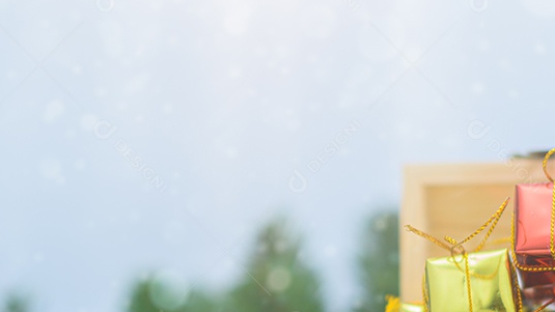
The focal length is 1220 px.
The gold foil gift box near <471, 292> is how far from the camera?
Approximately 35.8 cm

